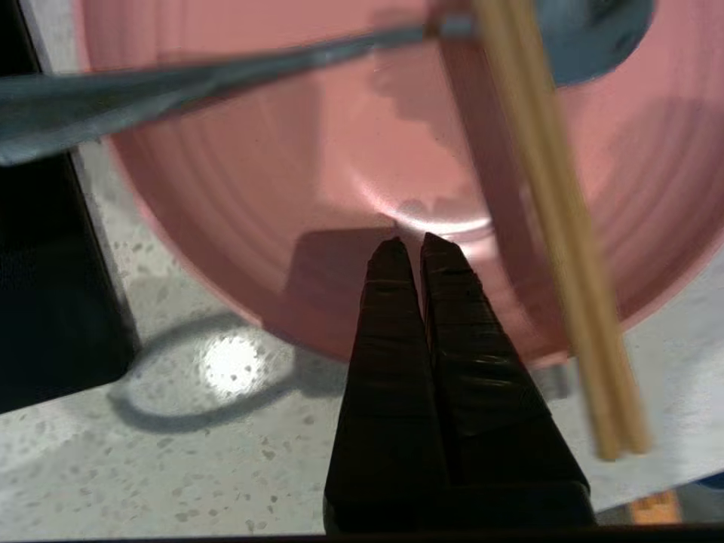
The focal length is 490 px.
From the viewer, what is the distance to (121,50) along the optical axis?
0.475ft

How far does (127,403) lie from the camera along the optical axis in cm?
17.0

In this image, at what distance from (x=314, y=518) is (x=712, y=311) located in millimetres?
173

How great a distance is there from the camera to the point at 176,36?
15.4 centimetres

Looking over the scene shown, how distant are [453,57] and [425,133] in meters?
0.026

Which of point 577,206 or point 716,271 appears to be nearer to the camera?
point 577,206

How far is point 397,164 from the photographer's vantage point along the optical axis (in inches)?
6.54

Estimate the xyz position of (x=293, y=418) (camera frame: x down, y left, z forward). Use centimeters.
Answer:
(5.3, 2.5, 17.6)

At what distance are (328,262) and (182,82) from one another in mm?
70

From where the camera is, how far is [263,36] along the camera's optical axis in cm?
15.8

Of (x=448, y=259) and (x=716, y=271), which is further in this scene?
(x=716, y=271)

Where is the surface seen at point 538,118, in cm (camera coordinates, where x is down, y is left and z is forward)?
(-4.1, -4.6, 13.1)

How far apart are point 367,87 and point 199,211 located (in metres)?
0.068

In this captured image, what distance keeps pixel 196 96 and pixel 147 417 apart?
0.354ft

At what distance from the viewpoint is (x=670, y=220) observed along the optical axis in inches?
6.19

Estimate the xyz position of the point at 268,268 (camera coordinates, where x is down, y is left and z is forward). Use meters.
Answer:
(-0.001, 0.031, 0.161)

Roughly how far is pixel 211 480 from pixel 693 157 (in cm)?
19.5

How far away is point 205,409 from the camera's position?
0.173 metres

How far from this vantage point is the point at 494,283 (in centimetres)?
16.5

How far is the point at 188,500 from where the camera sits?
0.567 ft
